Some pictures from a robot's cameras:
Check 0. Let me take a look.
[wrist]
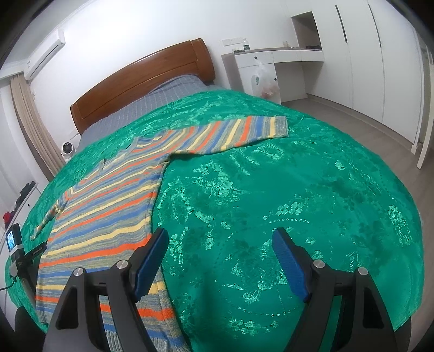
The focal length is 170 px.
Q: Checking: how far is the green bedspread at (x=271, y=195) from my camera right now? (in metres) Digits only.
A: 0.183
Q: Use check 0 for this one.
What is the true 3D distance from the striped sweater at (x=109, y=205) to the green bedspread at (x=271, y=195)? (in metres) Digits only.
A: 0.276
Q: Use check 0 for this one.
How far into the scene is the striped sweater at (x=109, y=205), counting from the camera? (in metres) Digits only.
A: 0.259
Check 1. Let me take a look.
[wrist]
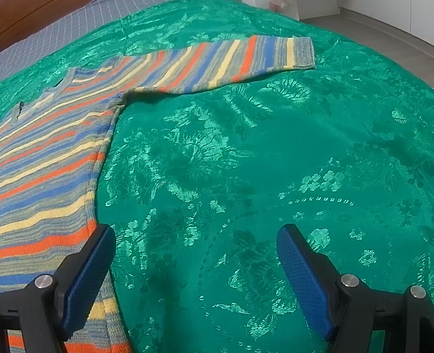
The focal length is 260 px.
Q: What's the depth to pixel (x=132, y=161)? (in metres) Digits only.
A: 0.214
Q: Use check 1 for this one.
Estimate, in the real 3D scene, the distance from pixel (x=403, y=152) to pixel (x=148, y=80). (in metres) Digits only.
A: 0.315
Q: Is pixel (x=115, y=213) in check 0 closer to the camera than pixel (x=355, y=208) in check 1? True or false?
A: false
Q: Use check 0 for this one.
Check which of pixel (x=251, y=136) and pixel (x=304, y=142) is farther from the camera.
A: pixel (x=251, y=136)
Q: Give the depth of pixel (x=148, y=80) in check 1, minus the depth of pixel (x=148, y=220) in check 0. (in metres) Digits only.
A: 0.133
